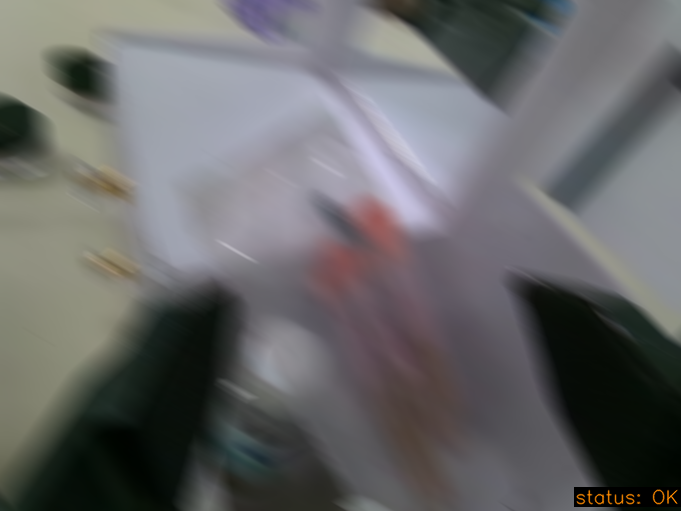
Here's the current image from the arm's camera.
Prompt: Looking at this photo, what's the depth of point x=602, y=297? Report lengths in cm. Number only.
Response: 7.7

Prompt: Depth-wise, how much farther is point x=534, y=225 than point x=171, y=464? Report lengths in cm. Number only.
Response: 14.9

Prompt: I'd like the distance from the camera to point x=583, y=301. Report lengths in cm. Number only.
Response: 7.6

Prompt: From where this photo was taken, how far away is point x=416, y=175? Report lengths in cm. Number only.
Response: 20.9

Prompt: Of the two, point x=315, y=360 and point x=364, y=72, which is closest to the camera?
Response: point x=315, y=360

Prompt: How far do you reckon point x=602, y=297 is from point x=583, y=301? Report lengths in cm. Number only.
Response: 0.4

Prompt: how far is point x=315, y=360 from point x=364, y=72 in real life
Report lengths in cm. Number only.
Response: 22.5

